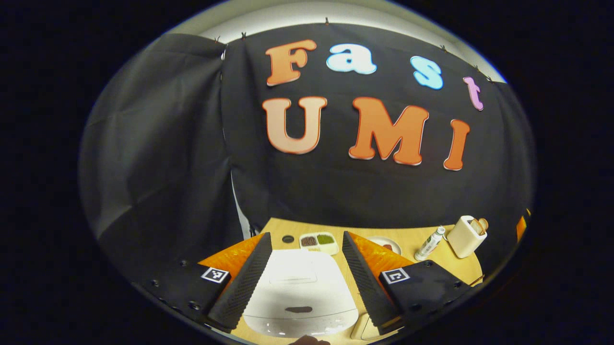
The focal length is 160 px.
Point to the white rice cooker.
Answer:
(300,292)

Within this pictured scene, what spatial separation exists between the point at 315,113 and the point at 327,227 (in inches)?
22.81

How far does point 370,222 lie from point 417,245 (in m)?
0.284

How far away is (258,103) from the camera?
0.681m

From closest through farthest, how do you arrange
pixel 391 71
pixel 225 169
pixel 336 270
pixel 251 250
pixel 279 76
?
1. pixel 251 250
2. pixel 336 270
3. pixel 391 71
4. pixel 279 76
5. pixel 225 169

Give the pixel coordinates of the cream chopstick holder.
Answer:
(466,235)

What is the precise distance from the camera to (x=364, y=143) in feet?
1.894

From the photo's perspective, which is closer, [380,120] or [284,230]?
[380,120]

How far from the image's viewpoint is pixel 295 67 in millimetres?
547

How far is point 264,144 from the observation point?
77.9 centimetres

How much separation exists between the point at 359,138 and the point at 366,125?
2.63 inches

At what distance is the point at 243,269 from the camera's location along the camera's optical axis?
7.8cm

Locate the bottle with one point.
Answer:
[429,243]

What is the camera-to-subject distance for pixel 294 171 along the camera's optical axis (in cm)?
73.8

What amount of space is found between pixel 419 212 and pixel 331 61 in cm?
88.7

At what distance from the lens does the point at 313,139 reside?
649mm

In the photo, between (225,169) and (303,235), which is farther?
(225,169)

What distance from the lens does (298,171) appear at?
2.405 ft

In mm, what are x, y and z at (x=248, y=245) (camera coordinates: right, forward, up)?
(-52, 116, -73)

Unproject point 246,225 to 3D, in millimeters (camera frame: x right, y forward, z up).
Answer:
(-458, 1056, -466)
